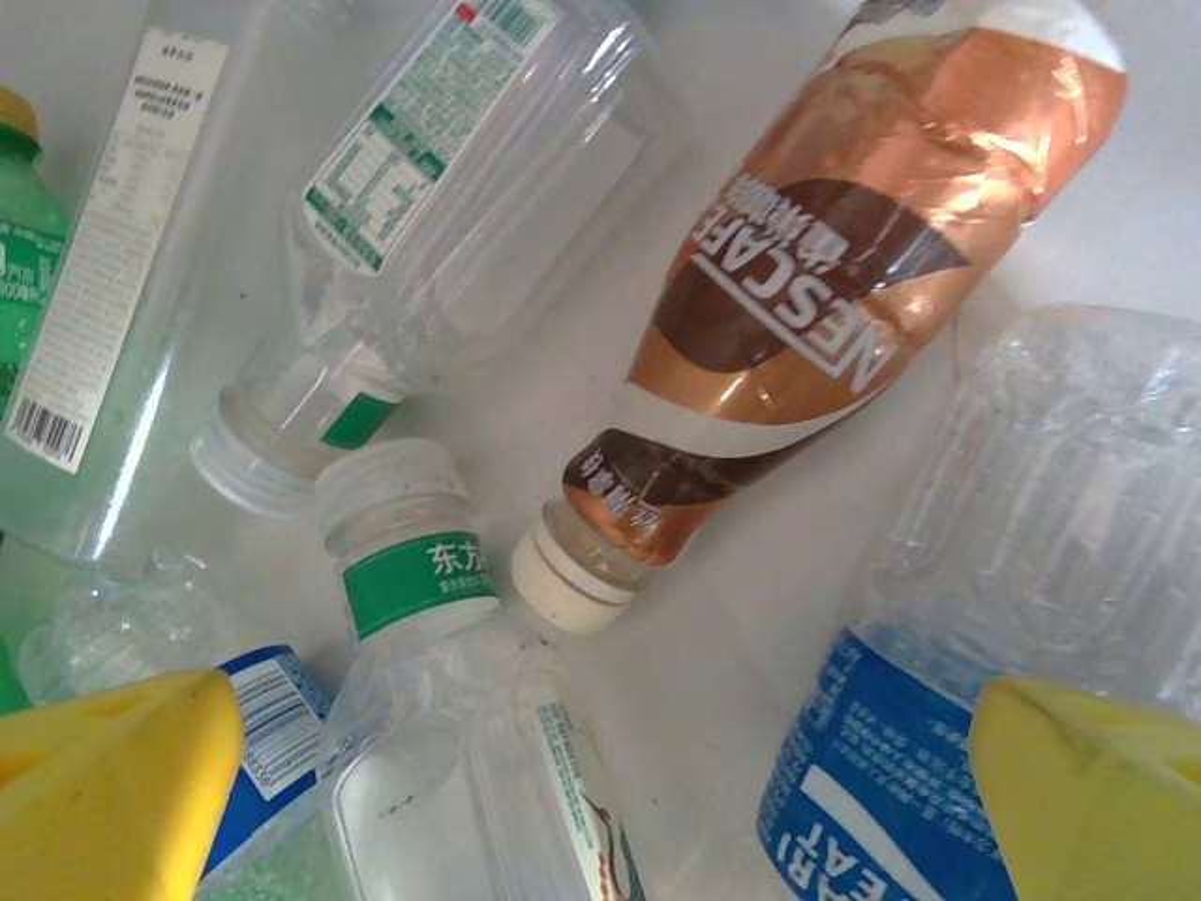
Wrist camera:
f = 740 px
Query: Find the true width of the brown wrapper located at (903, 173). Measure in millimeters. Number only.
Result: 50
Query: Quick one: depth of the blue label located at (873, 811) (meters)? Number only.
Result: 0.125
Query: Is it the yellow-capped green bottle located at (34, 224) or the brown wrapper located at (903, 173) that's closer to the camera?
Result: brown wrapper
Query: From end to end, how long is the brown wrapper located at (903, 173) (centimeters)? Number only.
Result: 12.4
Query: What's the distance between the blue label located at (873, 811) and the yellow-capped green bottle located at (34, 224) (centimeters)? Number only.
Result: 30.9
